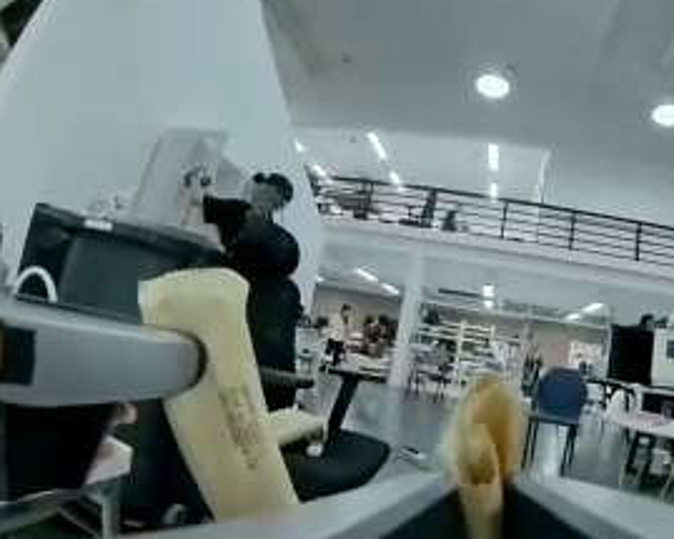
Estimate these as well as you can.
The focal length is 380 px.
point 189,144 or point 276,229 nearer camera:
point 276,229
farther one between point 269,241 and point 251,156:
point 251,156
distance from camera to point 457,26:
16.8 ft
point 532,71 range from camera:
17.2 ft
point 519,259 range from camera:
18.2 ft
